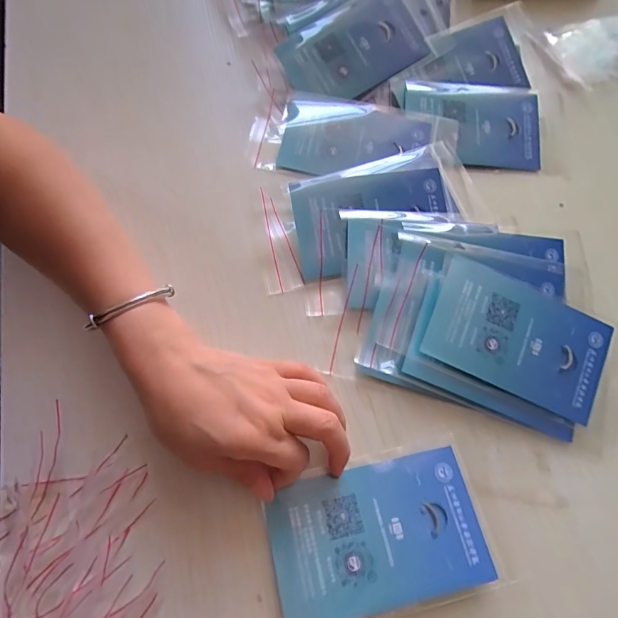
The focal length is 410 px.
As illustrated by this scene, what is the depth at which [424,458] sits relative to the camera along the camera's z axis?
292 millimetres

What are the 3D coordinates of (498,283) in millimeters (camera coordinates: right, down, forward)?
(146, -20, 320)

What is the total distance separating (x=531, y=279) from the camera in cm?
33.3

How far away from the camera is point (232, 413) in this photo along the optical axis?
0.794 feet

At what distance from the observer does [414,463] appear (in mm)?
290

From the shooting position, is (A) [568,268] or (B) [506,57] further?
(B) [506,57]

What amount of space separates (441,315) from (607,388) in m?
0.137

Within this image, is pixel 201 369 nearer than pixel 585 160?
Yes

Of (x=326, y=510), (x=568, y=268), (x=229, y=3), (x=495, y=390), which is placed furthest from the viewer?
(x=229, y=3)

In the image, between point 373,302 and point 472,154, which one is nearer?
point 373,302

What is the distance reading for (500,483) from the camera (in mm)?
300

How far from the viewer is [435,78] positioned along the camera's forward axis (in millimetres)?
403

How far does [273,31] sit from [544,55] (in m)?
0.294

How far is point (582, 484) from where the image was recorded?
0.303 metres

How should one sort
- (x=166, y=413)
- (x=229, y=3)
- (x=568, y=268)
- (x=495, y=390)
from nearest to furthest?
(x=166, y=413), (x=495, y=390), (x=568, y=268), (x=229, y=3)

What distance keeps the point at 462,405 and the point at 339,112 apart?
289 millimetres

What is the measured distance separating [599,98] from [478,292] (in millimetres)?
310

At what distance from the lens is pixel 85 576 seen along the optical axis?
0.246m

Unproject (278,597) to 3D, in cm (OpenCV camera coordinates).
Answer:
(-1.9, 17.6, 25.5)

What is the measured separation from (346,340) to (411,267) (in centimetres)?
7.7

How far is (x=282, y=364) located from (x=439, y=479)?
0.132 m

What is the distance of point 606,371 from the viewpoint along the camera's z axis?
320mm

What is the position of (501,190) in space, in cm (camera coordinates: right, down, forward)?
(18.4, -11.4, 39.5)
